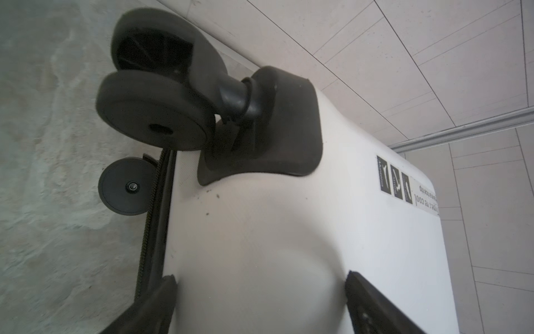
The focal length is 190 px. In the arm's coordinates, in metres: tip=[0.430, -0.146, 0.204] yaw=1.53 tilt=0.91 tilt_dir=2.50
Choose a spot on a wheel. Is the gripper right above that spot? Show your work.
Wheel: pixel (147, 106)
Spot straight below the gripper: (168, 249)
Gap right in the picture ≈ -0.057 m
Gap up in the picture ≈ 0.069 m
Picture right, in the arm's axes = (cos(yaw), sin(yaw)) = (cos(1.53), sin(1.53)) = (0.041, 0.999)
Picture up, in the arm's axes = (-sin(yaw), cos(yaw)) = (-0.999, 0.041)
Move = gap right × picture right + gap up × picture up = -0.057 × (0.041, 0.999) + 0.069 × (-0.999, 0.041) = (-0.071, -0.054) m
Goal = tip + move = (0.430, -0.146) + (-0.071, -0.054) = (0.359, -0.200) m
Length of the move = √((-0.071)² + (-0.054)²) = 0.089 m
Lined up (within 0.02 m)? 0.089 ≥ 0.02, so no
